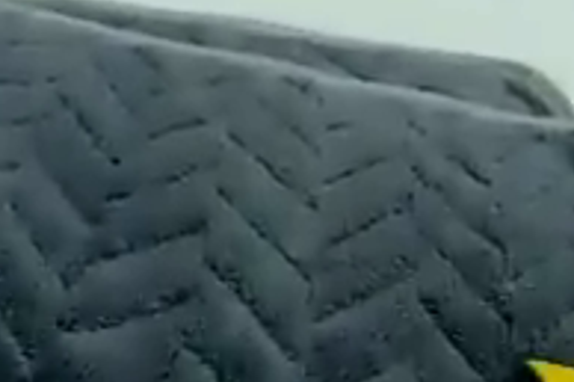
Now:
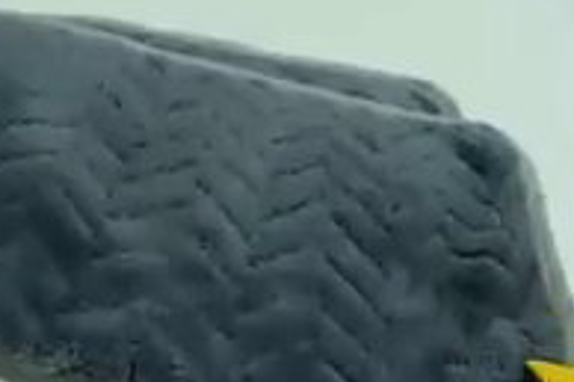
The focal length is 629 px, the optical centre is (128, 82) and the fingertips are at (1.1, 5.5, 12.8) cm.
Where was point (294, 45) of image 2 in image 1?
[339, 21]
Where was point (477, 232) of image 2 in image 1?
out of view
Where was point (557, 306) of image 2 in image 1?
out of view
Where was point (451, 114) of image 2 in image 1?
[565, 114]
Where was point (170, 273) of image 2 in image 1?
out of view
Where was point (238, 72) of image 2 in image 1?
[266, 65]
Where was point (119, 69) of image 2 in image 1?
[91, 71]
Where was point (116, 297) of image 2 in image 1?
out of view
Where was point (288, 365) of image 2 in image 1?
out of view
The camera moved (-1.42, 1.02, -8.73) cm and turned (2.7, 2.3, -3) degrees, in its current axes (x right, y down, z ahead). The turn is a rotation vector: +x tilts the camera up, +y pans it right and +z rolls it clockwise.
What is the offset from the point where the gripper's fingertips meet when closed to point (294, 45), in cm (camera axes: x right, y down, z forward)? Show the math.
Match in image 1: (339, 21)
Lens distortion: too large to triangulate
Estimated depth ≈ 31.6 cm
Right of the camera ≈ 8.6 cm
Down from the camera ≈ -1.9 cm
Offset = (right, down, depth) − fingertips = (8.6, -1.9, 31.6) − (1.1, 5.5, 12.8) = (7.5, -7.4, 18.8) cm
If I closed now, would that point be between the fingertips? no
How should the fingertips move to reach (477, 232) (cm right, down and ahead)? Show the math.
Match in image 1: out of view, so can't triangulate
Estimated depth ≈ 19.1 cm
Right of the camera ≈ 12.2 cm
Down from the camera ≈ 5.2 cm
Offset = (right, down, depth) − fingertips = (12.2, 5.2, 19.1) − (1.1, 5.5, 12.8) = (11.1, -0.3, 6.3) cm
If I closed now, would that point be between the fingertips? no
